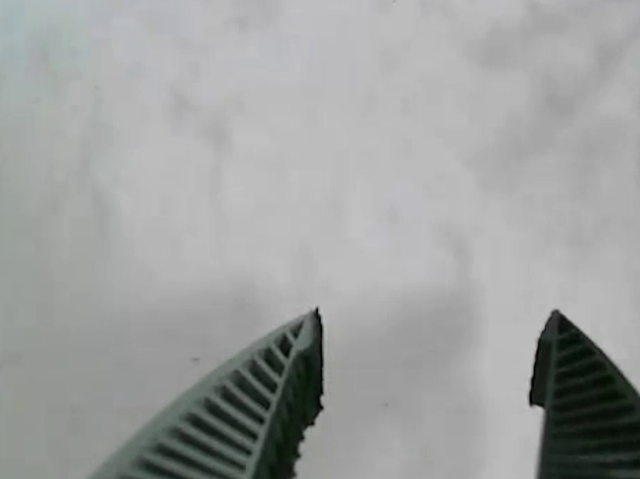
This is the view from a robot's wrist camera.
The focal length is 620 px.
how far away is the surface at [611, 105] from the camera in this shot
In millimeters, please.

roughly 148 millimeters

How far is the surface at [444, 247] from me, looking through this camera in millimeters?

roughly 148 millimeters

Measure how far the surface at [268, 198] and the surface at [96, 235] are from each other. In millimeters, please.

roughly 45 millimeters

